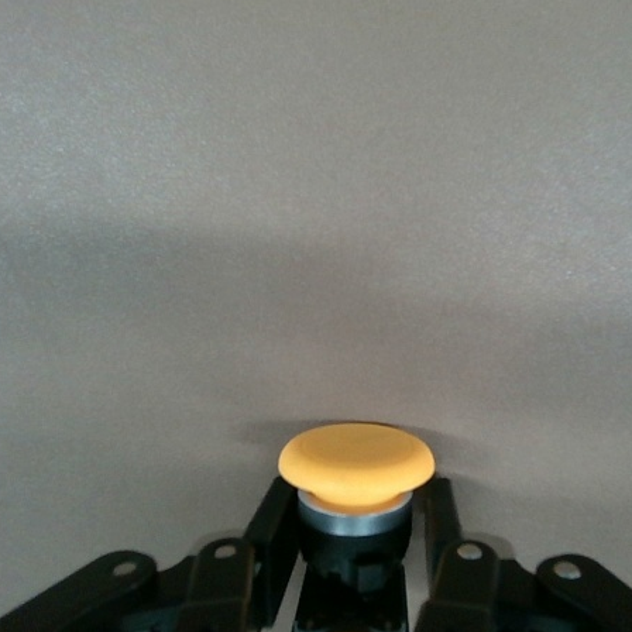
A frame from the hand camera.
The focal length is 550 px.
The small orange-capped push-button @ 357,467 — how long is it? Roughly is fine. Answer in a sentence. The estimate for the length of the small orange-capped push-button @ 357,467 is 4 cm.
